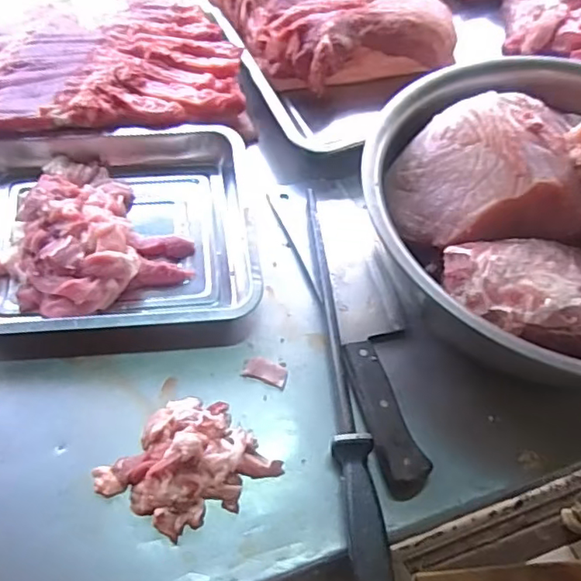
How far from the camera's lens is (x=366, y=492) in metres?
0.46

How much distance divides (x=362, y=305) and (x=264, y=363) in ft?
0.40

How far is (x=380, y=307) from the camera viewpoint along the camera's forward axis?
1.928ft

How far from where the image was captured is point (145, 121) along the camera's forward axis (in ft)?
2.13

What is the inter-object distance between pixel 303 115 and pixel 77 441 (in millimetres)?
498

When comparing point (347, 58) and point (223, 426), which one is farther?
point (347, 58)

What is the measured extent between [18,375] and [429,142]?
0.45 m

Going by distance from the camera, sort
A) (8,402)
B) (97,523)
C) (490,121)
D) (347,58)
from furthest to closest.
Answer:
(347,58)
(490,121)
(8,402)
(97,523)

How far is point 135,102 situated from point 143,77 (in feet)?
0.13

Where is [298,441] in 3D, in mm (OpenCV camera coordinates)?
(6, 136, 504)

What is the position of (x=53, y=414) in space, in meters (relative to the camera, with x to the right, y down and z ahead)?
(-0.214, 0.112, 0.486)

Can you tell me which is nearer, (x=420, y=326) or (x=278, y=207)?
(x=420, y=326)

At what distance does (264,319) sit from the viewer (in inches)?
22.49

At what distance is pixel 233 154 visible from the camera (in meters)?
0.64

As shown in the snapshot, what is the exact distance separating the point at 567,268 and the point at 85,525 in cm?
45.7

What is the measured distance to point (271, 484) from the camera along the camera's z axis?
478 mm

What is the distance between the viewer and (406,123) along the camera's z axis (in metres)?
0.60

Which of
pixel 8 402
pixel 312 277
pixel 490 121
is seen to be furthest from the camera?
pixel 312 277

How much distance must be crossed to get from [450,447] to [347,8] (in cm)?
54.5

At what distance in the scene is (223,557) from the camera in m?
0.44

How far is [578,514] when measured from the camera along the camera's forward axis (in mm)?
1142

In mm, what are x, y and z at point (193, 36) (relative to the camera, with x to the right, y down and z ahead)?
(-124, -317, 723)

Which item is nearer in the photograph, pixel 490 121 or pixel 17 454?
pixel 17 454
